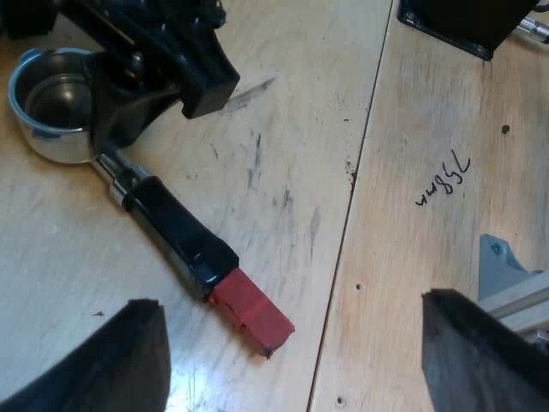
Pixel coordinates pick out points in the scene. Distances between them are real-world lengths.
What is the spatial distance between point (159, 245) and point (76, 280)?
4.6cm

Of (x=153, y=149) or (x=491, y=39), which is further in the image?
(x=491, y=39)

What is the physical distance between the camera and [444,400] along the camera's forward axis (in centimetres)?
10.8

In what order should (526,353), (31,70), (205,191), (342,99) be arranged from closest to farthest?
(526,353) → (31,70) → (205,191) → (342,99)

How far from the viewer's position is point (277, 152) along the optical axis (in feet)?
1.169

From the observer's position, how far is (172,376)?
0.273 metres

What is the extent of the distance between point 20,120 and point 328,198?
0.622 feet

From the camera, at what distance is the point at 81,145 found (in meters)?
0.283

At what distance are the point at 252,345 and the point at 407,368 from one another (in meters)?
0.097

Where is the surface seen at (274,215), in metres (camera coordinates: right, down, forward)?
(-0.004, -0.003, 0.334)

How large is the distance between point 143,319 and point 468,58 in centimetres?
43.5

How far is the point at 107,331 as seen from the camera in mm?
99

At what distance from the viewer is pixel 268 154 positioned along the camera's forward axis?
1.157ft

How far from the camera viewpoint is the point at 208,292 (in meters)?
0.278

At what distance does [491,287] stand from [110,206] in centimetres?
25.5

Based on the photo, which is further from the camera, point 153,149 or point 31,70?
point 153,149

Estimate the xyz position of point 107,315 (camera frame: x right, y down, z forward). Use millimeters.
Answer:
(-92, 51, 277)

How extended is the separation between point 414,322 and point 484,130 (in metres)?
0.186

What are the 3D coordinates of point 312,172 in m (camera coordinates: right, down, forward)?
(0.021, -0.032, 0.357)

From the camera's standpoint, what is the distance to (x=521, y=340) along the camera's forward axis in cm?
9.3

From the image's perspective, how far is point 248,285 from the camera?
284mm

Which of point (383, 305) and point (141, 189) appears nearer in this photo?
point (141, 189)

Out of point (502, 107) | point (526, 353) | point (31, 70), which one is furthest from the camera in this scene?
point (502, 107)
